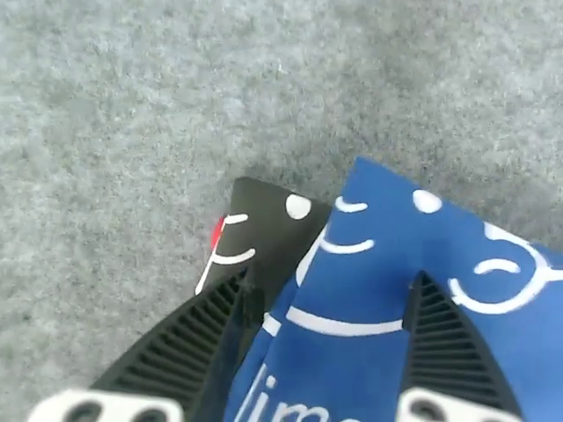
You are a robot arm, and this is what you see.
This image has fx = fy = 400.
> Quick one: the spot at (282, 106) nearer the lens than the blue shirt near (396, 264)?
No.
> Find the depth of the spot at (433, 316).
0.104 m.
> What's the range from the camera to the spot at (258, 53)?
0.162 m.
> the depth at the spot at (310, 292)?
0.128 m.
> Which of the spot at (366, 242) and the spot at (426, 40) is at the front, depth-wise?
The spot at (366, 242).
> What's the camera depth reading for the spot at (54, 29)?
0.148 m.
